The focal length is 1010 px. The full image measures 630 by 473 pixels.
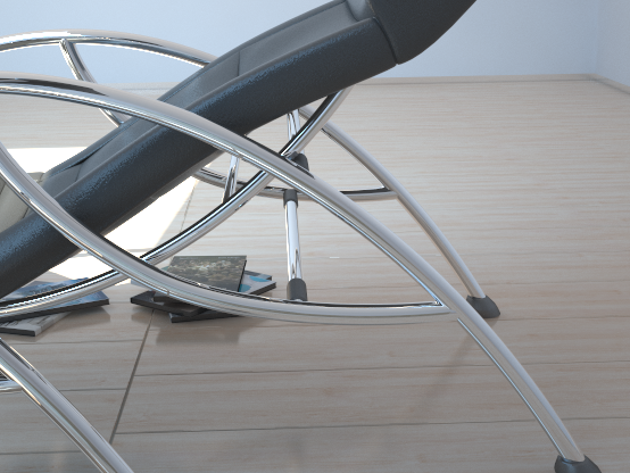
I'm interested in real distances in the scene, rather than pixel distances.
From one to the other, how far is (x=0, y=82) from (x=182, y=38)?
4.88m

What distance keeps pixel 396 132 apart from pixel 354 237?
1.75m

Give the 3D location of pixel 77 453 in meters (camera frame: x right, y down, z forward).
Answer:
(-0.40, 0.37, 1.73)

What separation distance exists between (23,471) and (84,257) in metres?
1.20

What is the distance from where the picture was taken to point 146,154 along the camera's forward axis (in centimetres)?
149

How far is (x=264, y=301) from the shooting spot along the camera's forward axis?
1.50 m

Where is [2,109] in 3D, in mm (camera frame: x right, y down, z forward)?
(-1713, -696, 5498)

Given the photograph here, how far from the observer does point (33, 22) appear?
6.09 m

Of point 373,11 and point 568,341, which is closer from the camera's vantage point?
point 373,11

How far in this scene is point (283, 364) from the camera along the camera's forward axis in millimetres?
2083

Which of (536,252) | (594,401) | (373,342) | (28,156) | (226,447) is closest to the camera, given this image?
(226,447)

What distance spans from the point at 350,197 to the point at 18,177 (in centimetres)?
95

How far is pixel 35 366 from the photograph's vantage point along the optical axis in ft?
6.86

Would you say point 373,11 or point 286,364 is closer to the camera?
point 373,11

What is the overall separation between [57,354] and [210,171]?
51cm

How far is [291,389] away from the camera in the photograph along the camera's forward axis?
1.96m

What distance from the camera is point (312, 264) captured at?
8.95 ft

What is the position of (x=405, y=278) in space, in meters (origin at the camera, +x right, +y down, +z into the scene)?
(0.23, 0.11, 2.60)

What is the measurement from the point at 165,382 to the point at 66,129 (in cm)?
311

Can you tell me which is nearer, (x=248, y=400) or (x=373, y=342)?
(x=248, y=400)

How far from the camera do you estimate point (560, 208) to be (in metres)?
3.26

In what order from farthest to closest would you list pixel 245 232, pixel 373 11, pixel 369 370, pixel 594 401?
pixel 245 232
pixel 369 370
pixel 594 401
pixel 373 11

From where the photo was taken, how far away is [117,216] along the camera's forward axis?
1520mm
